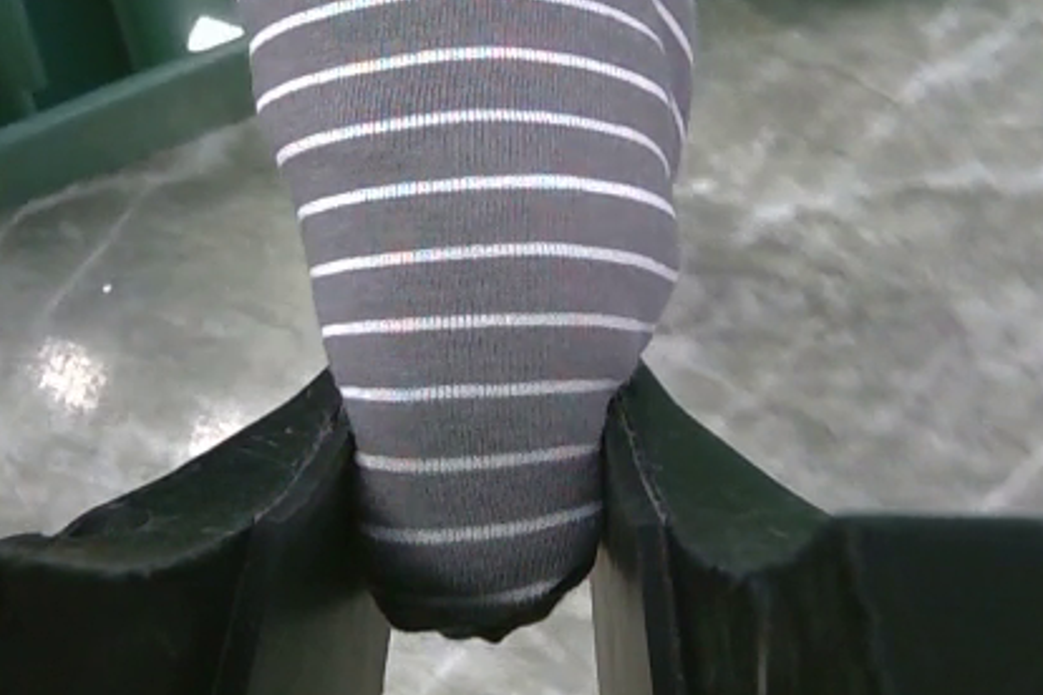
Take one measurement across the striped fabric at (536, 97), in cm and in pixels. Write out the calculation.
Physical size ≈ 4.9 cm
Endpoints: (283, 170), (691, 54)
Size in the image = √((691 - 283)² + (170 - 54)²) = 424 px
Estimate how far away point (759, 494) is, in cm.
8.3
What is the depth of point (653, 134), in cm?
10.7
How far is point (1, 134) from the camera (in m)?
0.246
